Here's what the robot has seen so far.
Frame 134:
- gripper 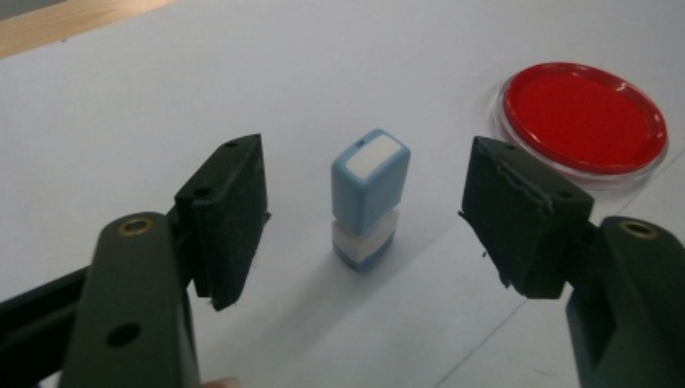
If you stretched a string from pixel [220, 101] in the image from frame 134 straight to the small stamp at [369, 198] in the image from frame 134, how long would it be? 13.3 cm
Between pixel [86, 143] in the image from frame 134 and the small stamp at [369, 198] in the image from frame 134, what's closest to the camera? the small stamp at [369, 198] in the image from frame 134
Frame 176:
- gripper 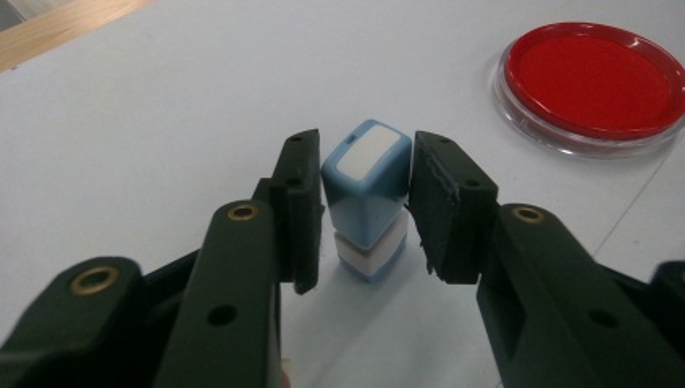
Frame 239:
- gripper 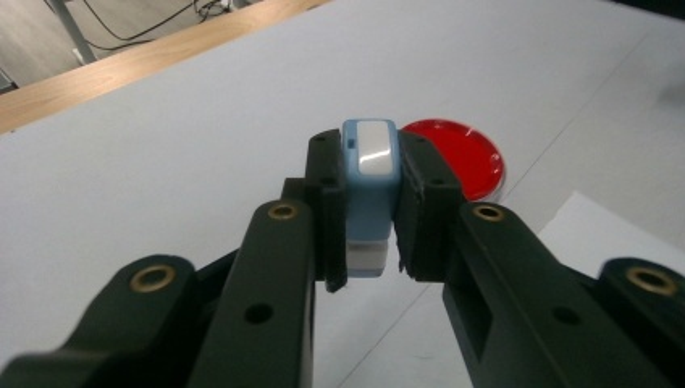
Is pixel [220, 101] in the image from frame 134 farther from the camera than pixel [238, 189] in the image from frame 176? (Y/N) Y
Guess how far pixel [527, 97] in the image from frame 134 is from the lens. 18.1 cm
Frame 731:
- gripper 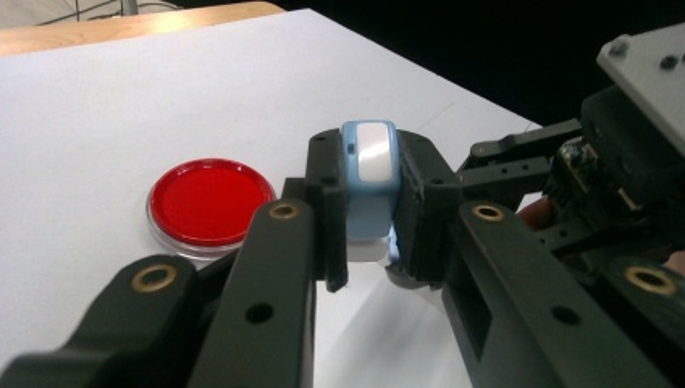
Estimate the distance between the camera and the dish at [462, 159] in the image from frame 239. 23.5 cm
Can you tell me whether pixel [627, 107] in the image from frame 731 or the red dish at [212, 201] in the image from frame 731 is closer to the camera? pixel [627, 107] in the image from frame 731
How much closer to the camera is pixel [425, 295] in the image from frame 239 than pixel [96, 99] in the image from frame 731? 10.3 cm
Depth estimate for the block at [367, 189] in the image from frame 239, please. 10.0 cm
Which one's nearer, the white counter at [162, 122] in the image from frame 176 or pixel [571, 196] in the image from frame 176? pixel [571, 196] in the image from frame 176
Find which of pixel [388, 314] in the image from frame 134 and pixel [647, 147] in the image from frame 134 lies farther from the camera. pixel [647, 147] in the image from frame 134
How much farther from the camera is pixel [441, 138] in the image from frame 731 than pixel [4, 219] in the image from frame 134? 22.4 cm
